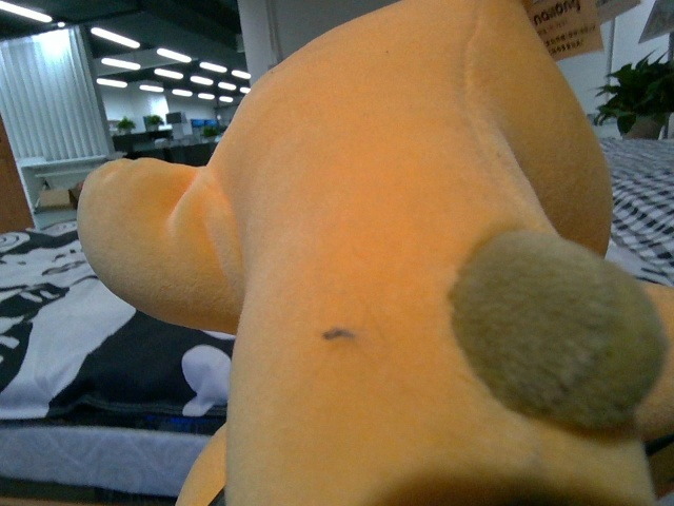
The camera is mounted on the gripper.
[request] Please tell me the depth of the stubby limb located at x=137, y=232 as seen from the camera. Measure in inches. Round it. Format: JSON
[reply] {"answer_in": 4}
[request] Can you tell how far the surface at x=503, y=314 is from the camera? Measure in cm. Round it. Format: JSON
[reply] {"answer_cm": 6}
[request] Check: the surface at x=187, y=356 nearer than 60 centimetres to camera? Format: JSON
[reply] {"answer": true}
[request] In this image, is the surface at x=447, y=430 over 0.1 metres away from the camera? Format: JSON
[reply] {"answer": false}
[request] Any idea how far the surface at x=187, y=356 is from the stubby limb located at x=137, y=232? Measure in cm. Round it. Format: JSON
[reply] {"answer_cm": 24}
